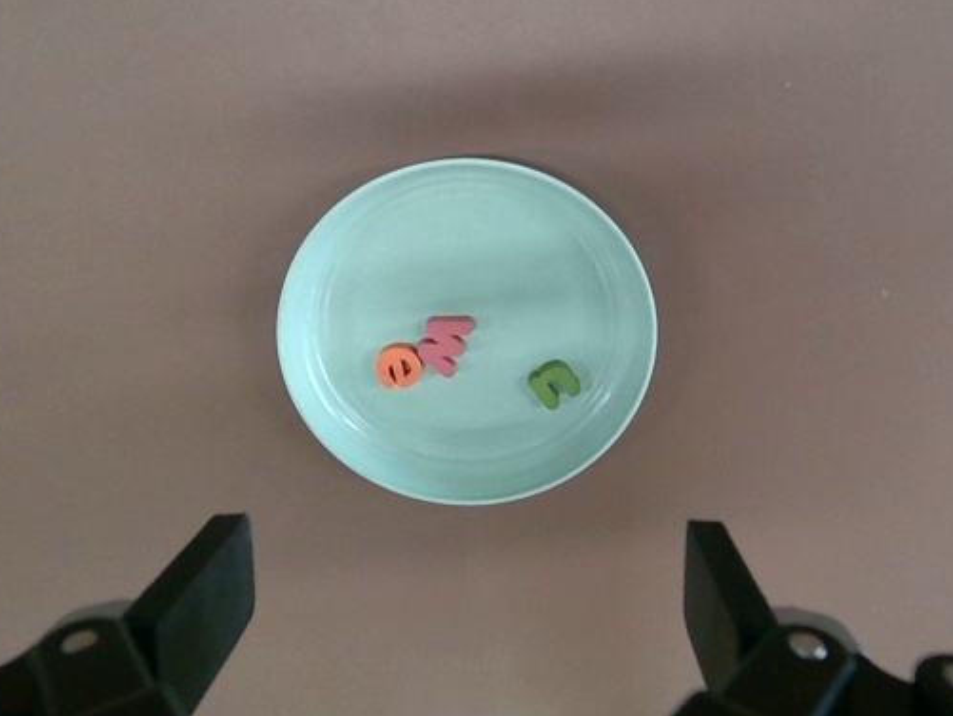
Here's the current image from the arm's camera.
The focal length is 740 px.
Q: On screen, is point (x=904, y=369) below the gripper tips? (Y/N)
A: N
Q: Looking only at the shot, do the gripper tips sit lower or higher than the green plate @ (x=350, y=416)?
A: lower
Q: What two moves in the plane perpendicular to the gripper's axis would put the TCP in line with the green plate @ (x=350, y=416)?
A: left: 8.4cm and down: 5.3cm
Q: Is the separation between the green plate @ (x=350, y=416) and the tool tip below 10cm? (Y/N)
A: N
